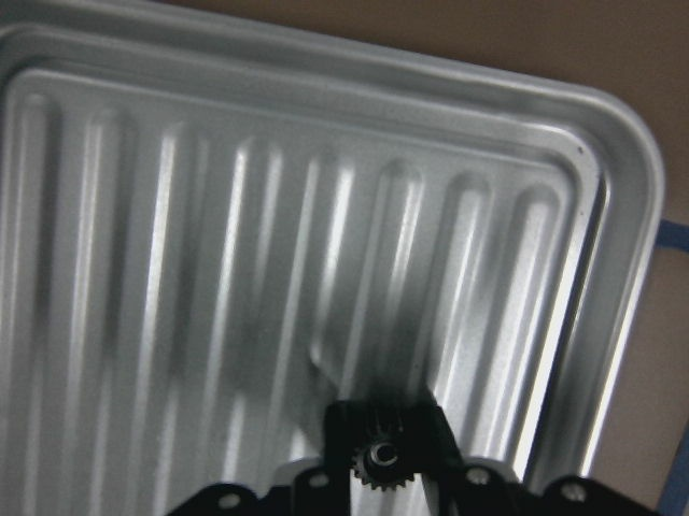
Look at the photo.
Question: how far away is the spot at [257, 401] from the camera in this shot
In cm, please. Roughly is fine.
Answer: 15

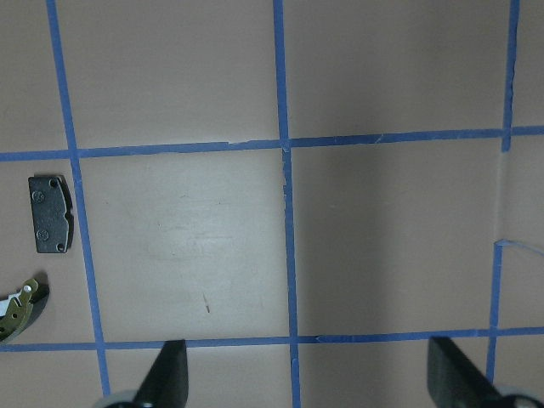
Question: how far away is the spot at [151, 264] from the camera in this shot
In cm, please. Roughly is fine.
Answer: 47

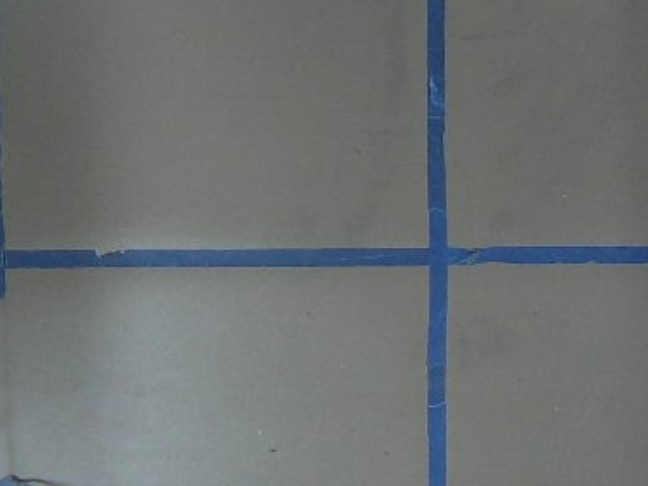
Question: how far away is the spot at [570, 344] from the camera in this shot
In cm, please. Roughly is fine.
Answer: 44

